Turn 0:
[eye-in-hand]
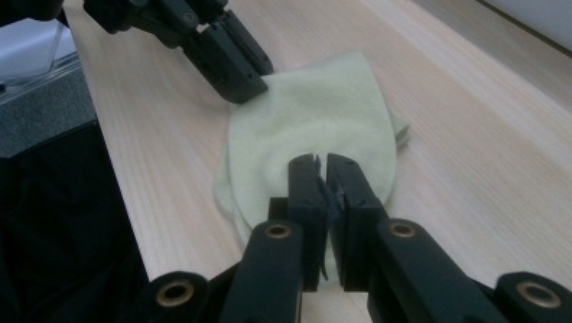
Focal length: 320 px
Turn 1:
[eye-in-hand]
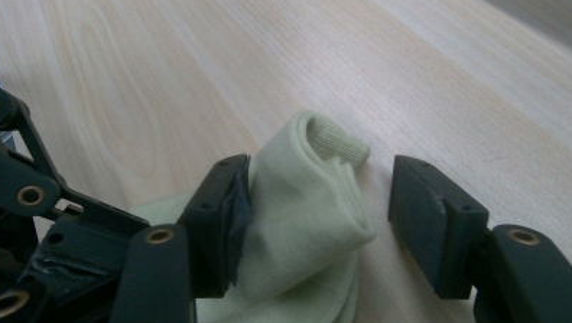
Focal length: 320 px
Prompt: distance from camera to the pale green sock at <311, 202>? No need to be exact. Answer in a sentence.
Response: It's roughly 8 cm from the lens.

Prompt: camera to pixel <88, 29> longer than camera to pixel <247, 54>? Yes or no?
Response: yes

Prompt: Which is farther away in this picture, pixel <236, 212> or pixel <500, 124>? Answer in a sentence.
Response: It's pixel <500, 124>.

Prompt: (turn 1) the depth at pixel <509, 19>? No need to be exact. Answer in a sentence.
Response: It's roughly 12 cm from the lens.

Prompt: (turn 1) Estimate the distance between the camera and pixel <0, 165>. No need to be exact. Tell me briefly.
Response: Somewhere near 8 cm.

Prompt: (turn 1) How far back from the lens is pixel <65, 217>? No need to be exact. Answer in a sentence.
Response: It's 8 cm away.

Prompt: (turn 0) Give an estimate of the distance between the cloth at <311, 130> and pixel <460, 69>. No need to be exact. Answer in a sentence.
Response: My estimate is 10 cm.

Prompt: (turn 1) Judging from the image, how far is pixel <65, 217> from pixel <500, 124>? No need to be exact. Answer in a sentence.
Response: My estimate is 14 cm.

